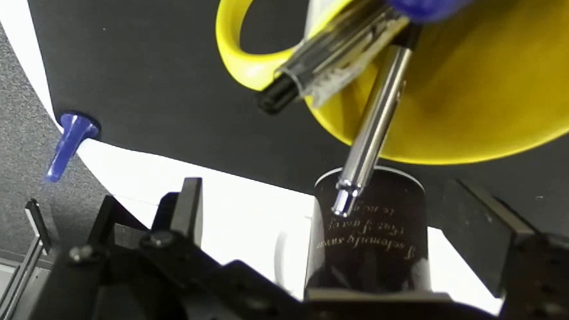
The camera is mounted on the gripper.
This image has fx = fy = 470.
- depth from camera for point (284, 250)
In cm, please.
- About 41.2cm from the camera.
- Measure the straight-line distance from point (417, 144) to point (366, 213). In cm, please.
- The distance is about 16.7cm.
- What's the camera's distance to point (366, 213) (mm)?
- It's 331mm away.
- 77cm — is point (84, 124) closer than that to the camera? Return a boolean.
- True
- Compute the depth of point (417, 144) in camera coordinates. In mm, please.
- Maybe 170mm.
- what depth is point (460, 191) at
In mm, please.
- The camera is 161mm from point (460, 191).
